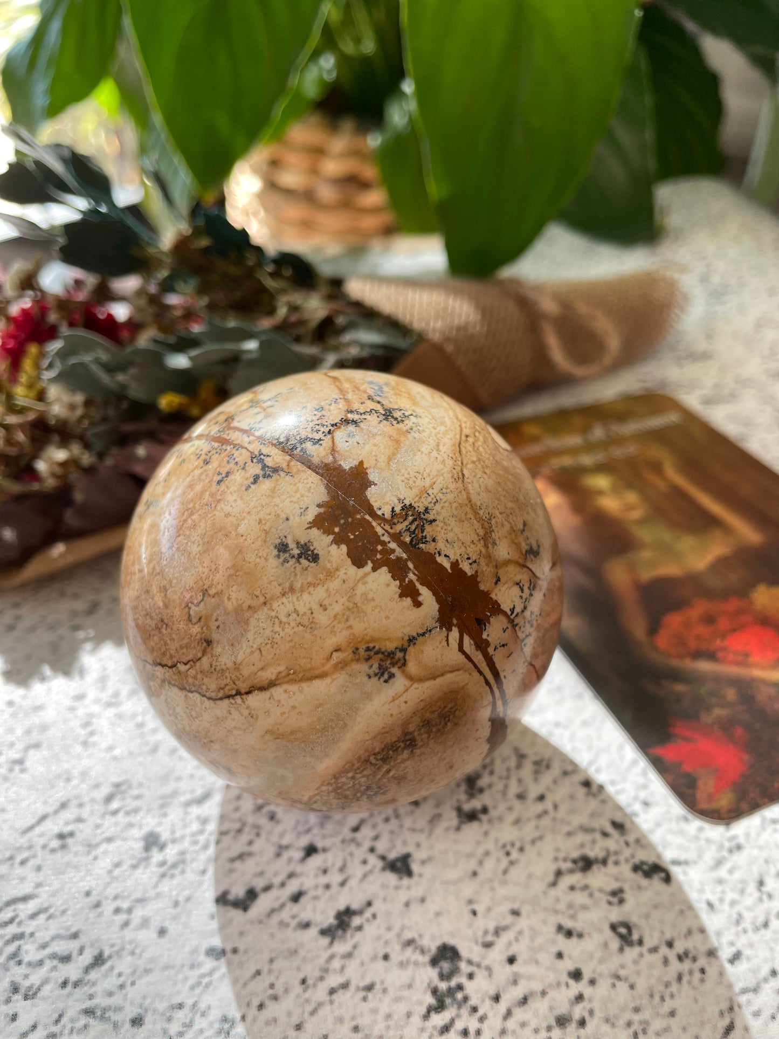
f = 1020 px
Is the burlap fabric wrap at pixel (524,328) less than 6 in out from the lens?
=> No.
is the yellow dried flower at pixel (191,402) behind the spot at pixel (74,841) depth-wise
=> Yes.
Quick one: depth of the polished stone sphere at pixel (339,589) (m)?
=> Estimated at 0.16 m.
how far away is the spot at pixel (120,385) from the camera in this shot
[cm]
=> The spot at pixel (120,385) sits about 24 cm away.
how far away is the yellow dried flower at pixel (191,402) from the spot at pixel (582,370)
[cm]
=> Close to 12 cm.
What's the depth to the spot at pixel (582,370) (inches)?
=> 12 in, roughly.
